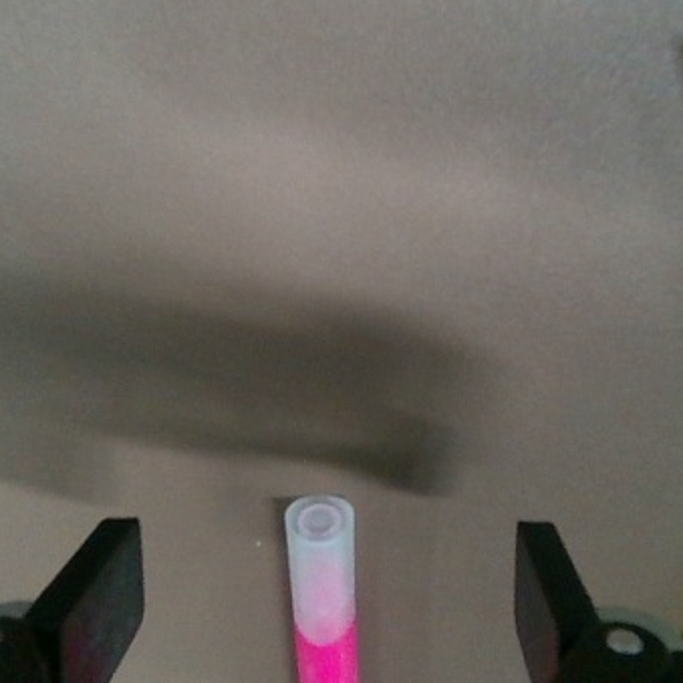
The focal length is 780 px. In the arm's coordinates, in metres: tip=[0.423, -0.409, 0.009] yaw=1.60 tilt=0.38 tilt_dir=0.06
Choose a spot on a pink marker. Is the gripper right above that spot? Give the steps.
Pink marker: pixel (319, 520)
Going straight down, the gripper lands at: (329, 536)
Offset right in the picture ≈ -0.002 m
Offset up in the picture ≈ 0.002 m
Picture right, in the arm's axes = (cos(yaw), sin(yaw)) = (cos(1.60), sin(1.60)) = (-0.029, 1.000)
Picture up, in the arm's axes = (-sin(yaw), cos(yaw)) = (-1.000, -0.029)
Move = offset right × picture right + offset up × picture up = -0.002 × (-0.029, 1.000) + 0.002 × (-1.000, -0.029) = (-0.002, -0.002) m
Goal = tip + move = (0.423, -0.409) + (-0.002, -0.002) = (0.421, -0.411) m
Length of the move = √((-0.002)² + (-0.002)²) = 0.003 m
Lined up (within 0.02 m)? 0.003 < 0.02, so yes
